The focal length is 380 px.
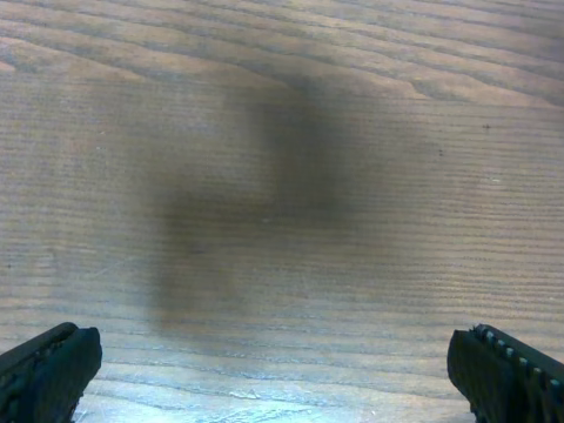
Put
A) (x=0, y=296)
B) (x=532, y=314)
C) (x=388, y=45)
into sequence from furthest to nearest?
(x=388, y=45)
(x=532, y=314)
(x=0, y=296)

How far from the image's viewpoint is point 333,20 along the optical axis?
0.25 metres

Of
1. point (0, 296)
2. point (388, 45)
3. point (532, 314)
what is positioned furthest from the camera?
point (388, 45)

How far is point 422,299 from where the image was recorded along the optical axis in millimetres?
214

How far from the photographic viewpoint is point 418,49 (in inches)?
9.89

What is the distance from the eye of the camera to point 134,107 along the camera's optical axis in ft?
0.72

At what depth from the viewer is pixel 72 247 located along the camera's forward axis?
19.8 centimetres

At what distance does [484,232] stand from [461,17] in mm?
150

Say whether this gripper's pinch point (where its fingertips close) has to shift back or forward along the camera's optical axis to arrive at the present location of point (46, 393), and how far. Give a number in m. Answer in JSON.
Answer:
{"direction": "back", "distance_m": 0.018}

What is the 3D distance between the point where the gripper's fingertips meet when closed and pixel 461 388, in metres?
0.05

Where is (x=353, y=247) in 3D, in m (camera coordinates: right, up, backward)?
(0.040, -0.020, -0.216)

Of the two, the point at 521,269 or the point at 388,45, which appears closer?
the point at 521,269

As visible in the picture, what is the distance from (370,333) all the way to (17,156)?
0.21m

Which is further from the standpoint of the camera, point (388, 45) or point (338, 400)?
point (388, 45)

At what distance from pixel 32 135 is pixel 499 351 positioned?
0.775 ft

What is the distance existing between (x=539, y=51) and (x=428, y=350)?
0.715 ft

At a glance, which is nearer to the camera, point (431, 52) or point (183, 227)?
point (183, 227)

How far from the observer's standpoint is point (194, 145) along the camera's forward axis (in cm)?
21.9

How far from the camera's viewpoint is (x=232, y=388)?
0.632 ft

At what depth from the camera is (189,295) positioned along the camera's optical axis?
0.20 m

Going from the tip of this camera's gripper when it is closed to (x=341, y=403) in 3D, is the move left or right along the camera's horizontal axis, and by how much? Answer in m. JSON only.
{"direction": "right", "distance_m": 0.033}

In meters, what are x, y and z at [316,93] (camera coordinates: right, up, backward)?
(0.021, 0.073, -0.235)

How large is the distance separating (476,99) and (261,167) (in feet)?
0.49

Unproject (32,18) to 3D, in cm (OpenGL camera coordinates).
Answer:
(-14.9, 11.6, -22.4)

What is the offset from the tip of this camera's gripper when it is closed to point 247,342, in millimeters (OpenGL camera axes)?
(-16, -34, -103)

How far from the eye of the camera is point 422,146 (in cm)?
23.6

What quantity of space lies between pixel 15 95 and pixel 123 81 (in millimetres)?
60
